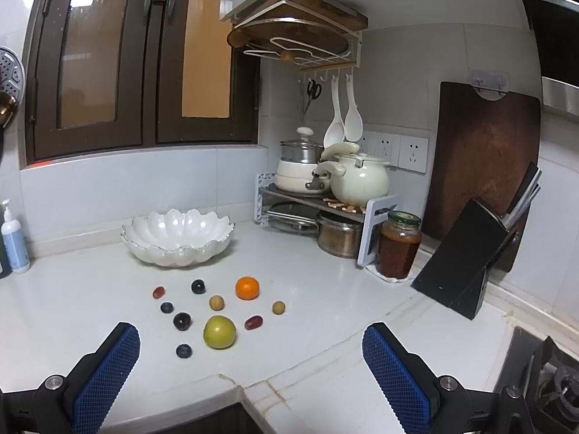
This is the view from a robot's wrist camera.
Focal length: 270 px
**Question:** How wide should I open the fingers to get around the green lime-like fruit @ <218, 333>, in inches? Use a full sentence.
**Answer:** The breadth of the green lime-like fruit @ <218, 333> is about 1.8 inches.

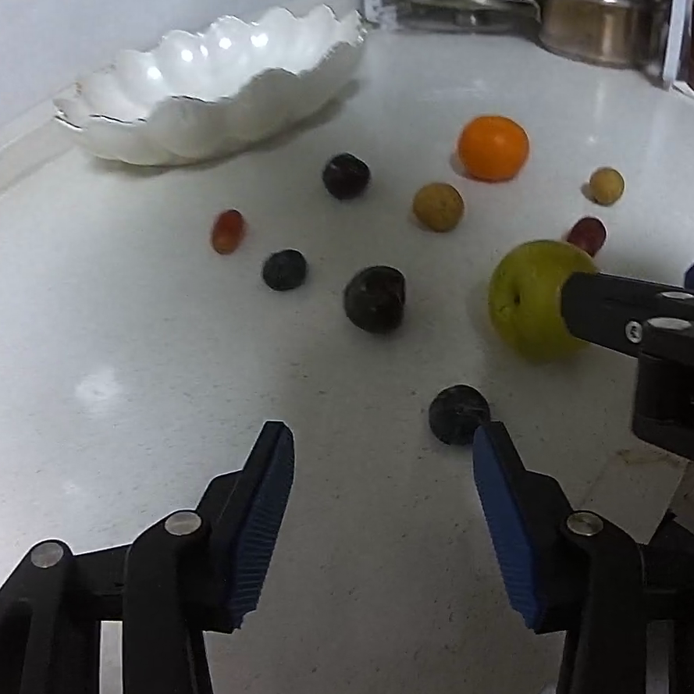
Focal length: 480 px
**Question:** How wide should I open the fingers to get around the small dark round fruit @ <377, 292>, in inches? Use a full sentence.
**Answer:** The breadth of the small dark round fruit @ <377, 292> is about 1.0 inches.

